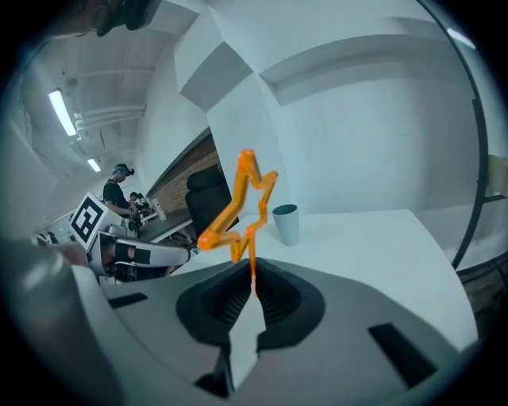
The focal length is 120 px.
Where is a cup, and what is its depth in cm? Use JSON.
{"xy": [287, 223], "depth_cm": 32.5}
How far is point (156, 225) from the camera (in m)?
1.233
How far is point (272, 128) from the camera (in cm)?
46.5
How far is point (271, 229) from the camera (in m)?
0.495
